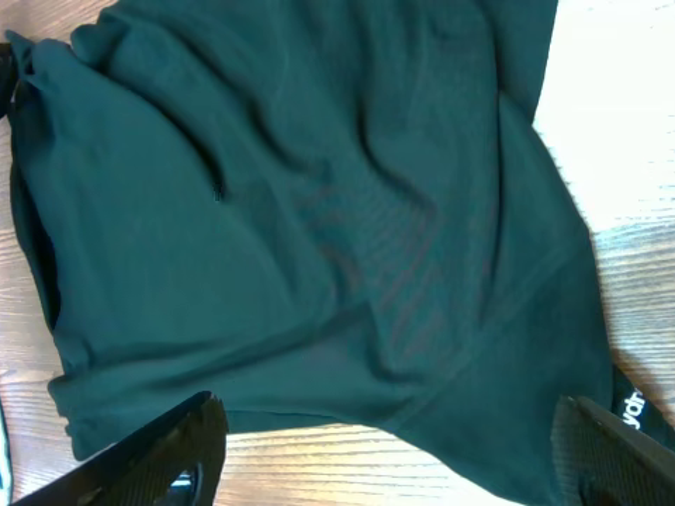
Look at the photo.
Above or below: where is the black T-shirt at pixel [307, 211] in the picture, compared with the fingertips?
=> above
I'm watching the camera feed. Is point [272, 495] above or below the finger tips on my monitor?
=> below
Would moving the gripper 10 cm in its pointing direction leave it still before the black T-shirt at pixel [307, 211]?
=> yes
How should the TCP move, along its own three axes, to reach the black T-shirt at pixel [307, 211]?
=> left by 2.3 in, down by 1.5 in, forward by 9.2 in
